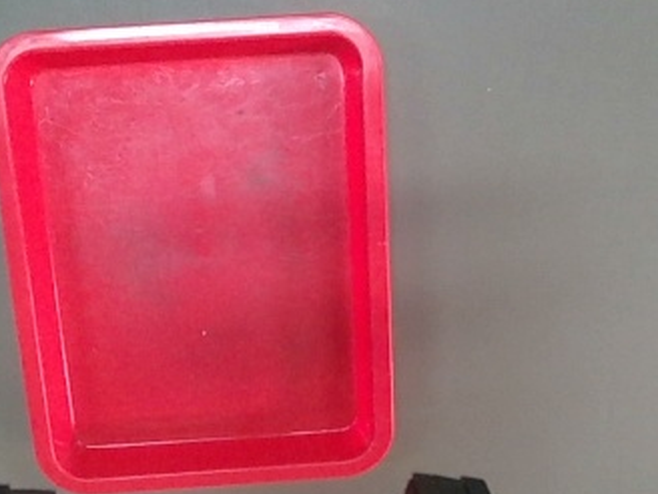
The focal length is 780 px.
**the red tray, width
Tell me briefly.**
Just about 260 millimetres.

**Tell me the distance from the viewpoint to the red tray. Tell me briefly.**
Its depth is about 553 millimetres.

